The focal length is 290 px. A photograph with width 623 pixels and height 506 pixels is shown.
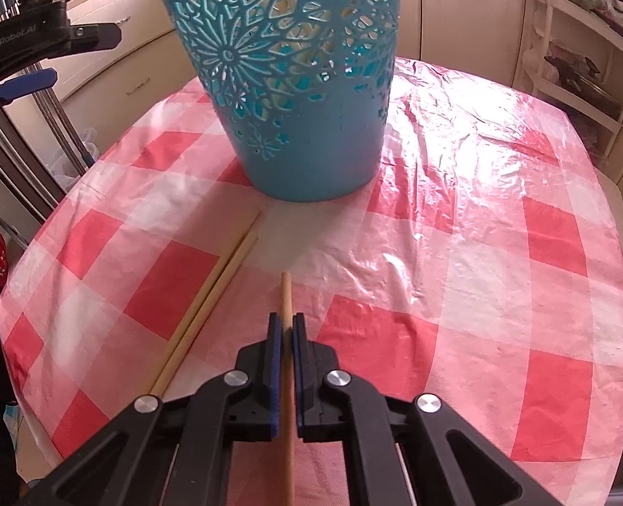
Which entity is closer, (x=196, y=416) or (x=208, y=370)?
(x=196, y=416)

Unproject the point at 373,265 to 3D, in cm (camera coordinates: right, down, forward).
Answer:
(3.2, 0.7, 14.6)

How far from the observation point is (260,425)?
0.208 ft

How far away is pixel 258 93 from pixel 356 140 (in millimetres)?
57

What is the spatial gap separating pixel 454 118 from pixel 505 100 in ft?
0.355

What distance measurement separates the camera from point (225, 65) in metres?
0.100

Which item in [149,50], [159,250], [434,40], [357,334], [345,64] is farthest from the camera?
[149,50]

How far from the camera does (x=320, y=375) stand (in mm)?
83

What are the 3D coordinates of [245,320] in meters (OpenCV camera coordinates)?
(-0.032, 0.033, 0.135)

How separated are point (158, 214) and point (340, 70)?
0.154m

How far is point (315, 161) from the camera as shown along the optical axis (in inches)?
5.77

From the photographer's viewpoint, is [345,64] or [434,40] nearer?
[345,64]

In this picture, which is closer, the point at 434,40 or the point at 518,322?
the point at 518,322

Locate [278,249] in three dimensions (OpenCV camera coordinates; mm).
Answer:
(-18, -2, 158)

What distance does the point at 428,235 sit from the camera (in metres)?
0.153

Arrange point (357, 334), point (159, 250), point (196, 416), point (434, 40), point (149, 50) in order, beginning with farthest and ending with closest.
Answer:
point (149, 50) → point (434, 40) → point (159, 250) → point (357, 334) → point (196, 416)

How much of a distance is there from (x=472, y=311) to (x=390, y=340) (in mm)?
46

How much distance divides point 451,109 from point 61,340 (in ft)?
1.211

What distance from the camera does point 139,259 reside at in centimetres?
16.2

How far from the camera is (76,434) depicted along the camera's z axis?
9.4cm

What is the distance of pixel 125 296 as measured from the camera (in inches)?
5.77

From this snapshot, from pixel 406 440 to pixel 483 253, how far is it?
11.7cm

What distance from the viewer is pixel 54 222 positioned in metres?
0.193
